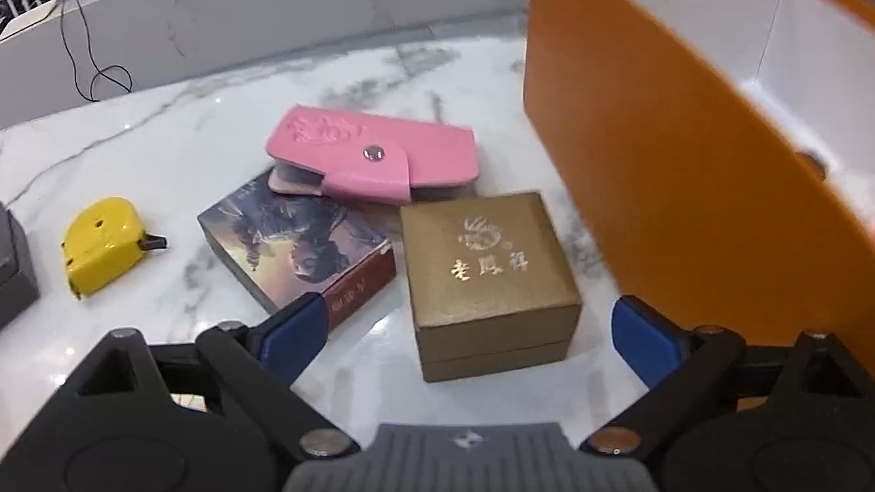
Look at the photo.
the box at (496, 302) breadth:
6.0 cm.
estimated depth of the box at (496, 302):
17.0 cm.
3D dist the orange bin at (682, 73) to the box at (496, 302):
10.1 cm.
